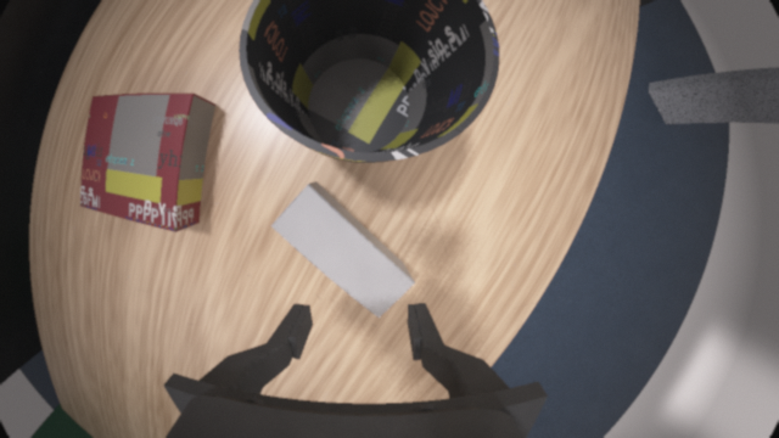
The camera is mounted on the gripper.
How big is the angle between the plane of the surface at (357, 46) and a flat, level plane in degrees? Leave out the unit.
83

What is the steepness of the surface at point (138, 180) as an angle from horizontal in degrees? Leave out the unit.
0

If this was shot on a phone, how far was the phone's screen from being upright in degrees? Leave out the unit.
77

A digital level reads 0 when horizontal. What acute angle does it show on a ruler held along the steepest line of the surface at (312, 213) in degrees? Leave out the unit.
0

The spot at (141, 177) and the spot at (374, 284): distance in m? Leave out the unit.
0.157

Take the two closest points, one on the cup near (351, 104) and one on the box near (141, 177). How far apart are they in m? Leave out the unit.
0.060

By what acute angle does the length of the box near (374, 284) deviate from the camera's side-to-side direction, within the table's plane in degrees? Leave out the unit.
45

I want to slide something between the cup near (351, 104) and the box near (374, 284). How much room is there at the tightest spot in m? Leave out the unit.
0.017

